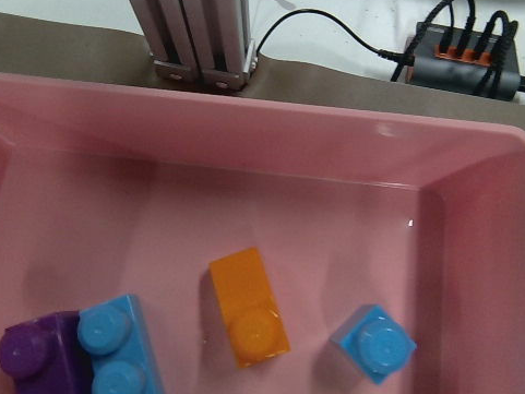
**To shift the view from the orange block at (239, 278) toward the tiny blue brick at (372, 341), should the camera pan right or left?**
right

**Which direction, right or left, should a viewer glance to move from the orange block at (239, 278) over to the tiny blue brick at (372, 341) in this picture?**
right

